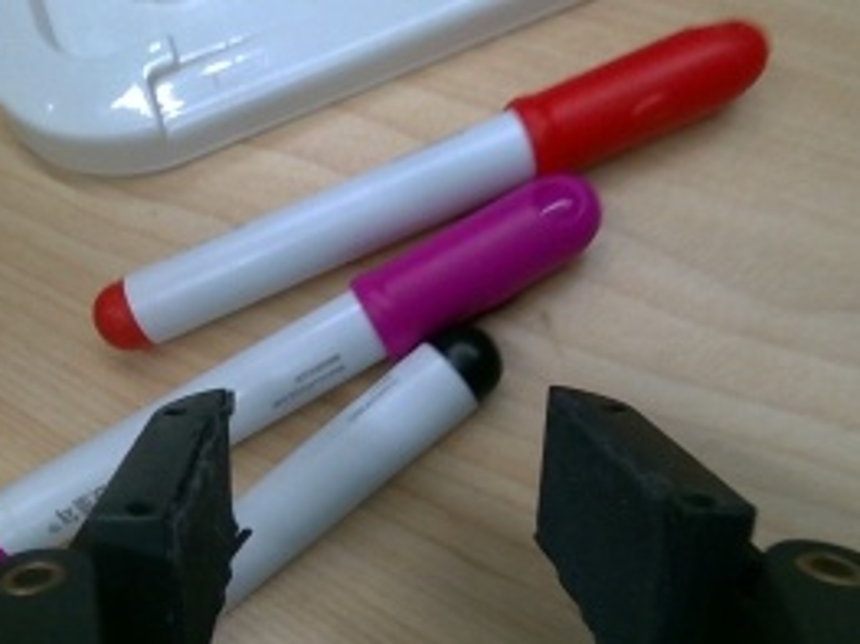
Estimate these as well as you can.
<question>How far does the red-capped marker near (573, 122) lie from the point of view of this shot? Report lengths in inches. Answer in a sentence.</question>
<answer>The red-capped marker near (573, 122) sits 5 inches from the camera.</answer>
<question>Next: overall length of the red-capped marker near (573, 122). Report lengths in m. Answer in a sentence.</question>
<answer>The longest visible dimension of the red-capped marker near (573, 122) is 0.14 metres.</answer>
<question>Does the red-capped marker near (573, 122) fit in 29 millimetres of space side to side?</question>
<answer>yes</answer>
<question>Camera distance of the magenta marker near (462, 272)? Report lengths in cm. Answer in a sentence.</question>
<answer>From the lens, the magenta marker near (462, 272) is about 13 centimetres away.</answer>
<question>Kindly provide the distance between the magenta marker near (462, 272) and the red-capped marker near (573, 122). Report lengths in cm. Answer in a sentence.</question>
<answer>The estimated distance from the red-capped marker near (573, 122) to the magenta marker near (462, 272) is 4 centimetres.</answer>
